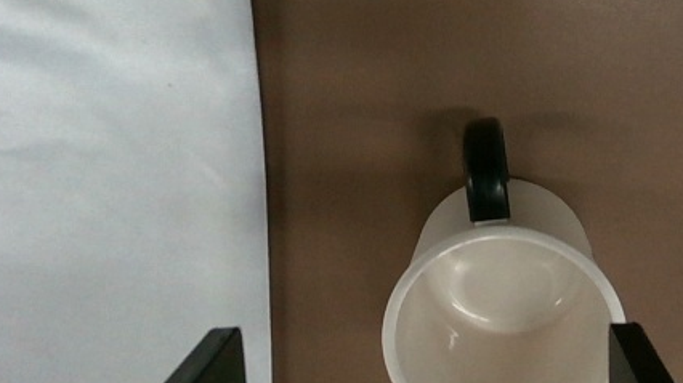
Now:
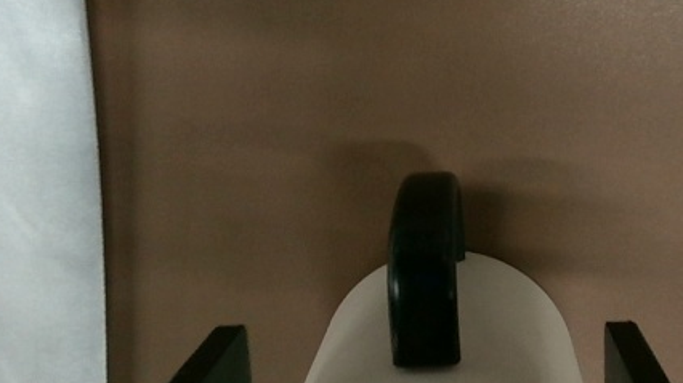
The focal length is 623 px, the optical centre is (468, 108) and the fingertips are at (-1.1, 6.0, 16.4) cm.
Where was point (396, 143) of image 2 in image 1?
[457, 108]
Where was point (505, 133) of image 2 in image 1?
[531, 98]
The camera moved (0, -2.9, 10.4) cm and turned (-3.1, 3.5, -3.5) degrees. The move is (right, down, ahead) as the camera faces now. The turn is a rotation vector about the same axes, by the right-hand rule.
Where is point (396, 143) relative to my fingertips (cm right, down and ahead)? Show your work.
In image 1: (457, 108)
Lens distortion: small
Corrected for the turn = (457, 108) rotated by (3.1, -3.5, 3.5) degrees = (420, 72)
Parallax in y = 72 − 143 = -71 px
Pixels from centre = 72 − 108 = -36 px
Depth = (focal length × move down − pixels from centre × move ahead) ÷ parallax = (623 × (-2.9) − (-36) × 10.4) ÷ (-71) = (-1806.7 − (-374.4)) ÷ (-71) = -1432.3 ÷ (-71) = 20.2 cm
Right of the camera = (x − centre x) × depth ÷ focal length = (396 − 468) × 20.2 ÷ 623 = -2.3 cm
Down from the camera = (y − centre y) × depth ÷ focal length = (143 − 108) × 20.2 ÷ 623 = 1.1 cm
From the fingertips = (right, down, depth) − fingertips = (-2.3, 1.1, 20.2) − (-1.1, 6.0, 16.4) = (-1.2, -4.9, 3.8) cm
Between the fingers? no
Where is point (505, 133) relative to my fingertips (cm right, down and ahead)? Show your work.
In image 1: (531, 98)
Lens distortion: small
Corrected for the turn = (531, 98) rotated by (3.1, -3.5, 3.5) degrees = (494, 67)
Parallax in y = 67 − 133 = -66 px
Pixels from centre = 67 − 108 = -41 px
Depth = (focal length × move down − pixels from centre × move ahead) ÷ parallax = (623 × (-2.9) − (-41) × 10.4) ÷ (-66) = (-1806.7 − (-426.4)) ÷ (-66) = -1380.3 ÷ (-66) = 20.9 cm
Right of the camera = (x − centre x) × depth ÷ focal length = (505 − 468) × 20.9 ÷ 623 = 1.2 cm
Down from the camera = (y − centre y) × depth ÷ focal length = (133 − 108) × 20.9 ÷ 623 = 0.8 cm
From the fingertips = (right, down, depth) − fingertips = (1.2, 0.8, 20.9) − (-1.1, 6.0, 16.4) = (2.3, -5.2, 4.5) cm
Between the fingers? no
